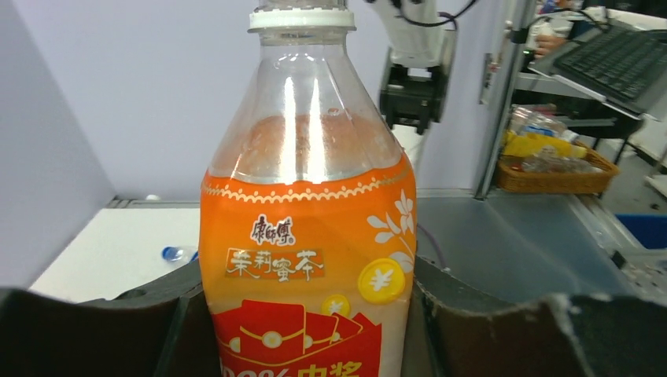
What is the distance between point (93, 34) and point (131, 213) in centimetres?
43.7

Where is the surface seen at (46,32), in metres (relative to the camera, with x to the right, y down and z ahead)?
(-0.634, -0.356, 0.748)

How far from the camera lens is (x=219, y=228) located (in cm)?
8.4

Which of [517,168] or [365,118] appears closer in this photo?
[365,118]

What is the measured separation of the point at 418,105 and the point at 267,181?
441mm

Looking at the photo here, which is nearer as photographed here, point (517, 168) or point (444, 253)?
point (444, 253)

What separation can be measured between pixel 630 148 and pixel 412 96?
281.4 cm

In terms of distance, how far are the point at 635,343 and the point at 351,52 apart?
768 mm

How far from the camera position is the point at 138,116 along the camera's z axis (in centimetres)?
85.7

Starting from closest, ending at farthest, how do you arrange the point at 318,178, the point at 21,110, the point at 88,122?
the point at 318,178 < the point at 21,110 < the point at 88,122

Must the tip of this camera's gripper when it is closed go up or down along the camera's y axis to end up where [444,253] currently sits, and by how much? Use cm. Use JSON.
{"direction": "down", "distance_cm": 11.6}

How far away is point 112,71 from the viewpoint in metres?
0.791

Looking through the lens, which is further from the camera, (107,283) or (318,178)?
(107,283)

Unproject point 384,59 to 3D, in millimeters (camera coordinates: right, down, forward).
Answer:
(115, -291, 740)

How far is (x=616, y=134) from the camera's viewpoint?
131.9cm

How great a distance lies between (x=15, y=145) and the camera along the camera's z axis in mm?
702

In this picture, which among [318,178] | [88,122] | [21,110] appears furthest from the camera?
[88,122]

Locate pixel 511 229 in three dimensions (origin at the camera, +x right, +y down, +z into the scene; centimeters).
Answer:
(42.2, 8.7, 79.3)

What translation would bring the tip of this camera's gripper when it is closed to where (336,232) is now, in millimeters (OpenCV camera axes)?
(6, -8, -70)

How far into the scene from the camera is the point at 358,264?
0.082 meters

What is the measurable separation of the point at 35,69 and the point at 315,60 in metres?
0.962

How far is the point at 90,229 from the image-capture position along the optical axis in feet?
2.834

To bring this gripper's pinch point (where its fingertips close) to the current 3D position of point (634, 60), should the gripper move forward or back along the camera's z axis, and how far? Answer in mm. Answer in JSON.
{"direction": "forward", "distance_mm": 419}

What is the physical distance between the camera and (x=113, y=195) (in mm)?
998

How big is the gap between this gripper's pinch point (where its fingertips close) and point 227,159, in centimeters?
6.9

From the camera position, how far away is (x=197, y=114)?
0.843 m

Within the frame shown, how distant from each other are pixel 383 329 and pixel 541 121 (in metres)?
1.138
